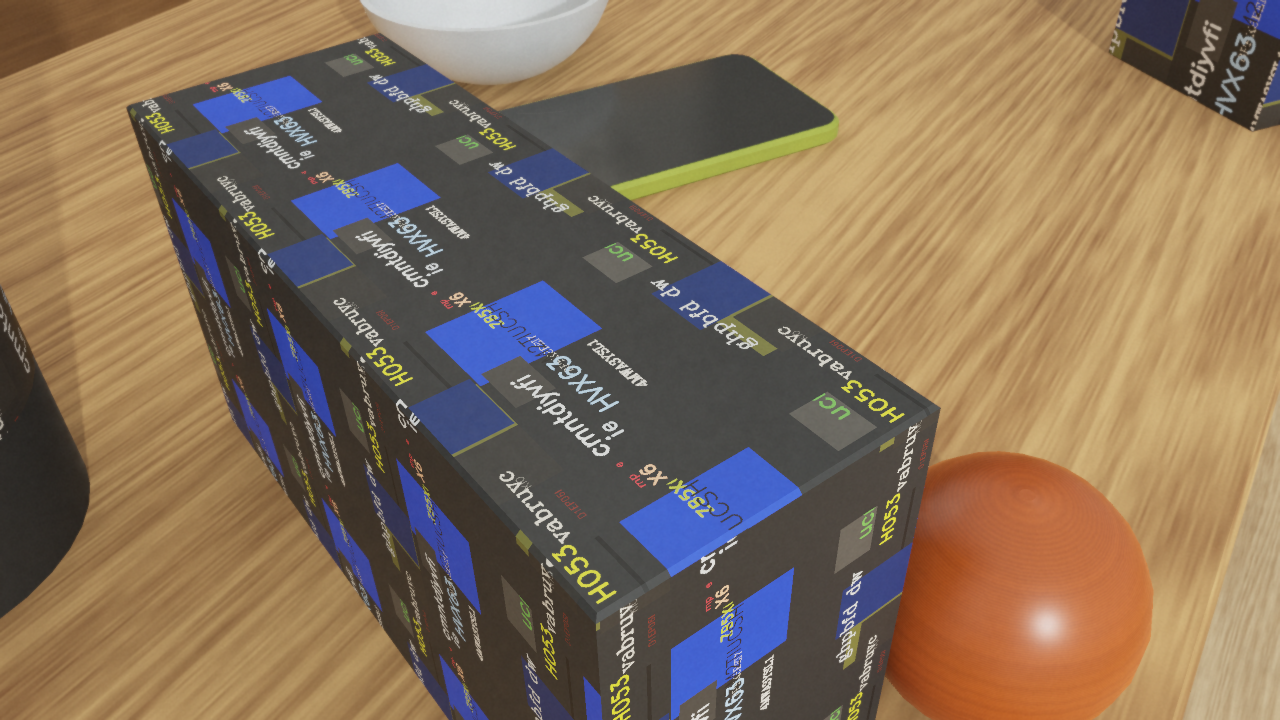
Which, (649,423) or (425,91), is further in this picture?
(425,91)

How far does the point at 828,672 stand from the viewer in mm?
190

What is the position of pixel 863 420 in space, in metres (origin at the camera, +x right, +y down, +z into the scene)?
(0.033, 0.009, 0.162)

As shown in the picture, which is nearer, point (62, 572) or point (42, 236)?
point (62, 572)

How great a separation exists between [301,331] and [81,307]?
0.633 feet

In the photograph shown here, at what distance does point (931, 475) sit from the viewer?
0.217 meters

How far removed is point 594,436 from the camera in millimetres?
160

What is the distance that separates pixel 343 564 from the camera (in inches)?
10.18

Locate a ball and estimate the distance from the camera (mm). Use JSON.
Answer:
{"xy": [1018, 595], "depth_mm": 194}

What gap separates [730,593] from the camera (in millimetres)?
153

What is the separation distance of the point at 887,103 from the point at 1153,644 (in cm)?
26.7

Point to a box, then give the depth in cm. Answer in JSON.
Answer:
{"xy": [535, 405], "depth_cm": 16.6}

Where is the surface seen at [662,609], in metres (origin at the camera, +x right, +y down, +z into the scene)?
(0.003, 0.033, 0.144)

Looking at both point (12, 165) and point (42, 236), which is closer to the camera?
point (42, 236)

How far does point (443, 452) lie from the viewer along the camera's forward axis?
0.159 metres

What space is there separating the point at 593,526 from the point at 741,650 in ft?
0.114

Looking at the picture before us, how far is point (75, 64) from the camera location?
1.622 feet

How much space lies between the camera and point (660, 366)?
0.565 ft
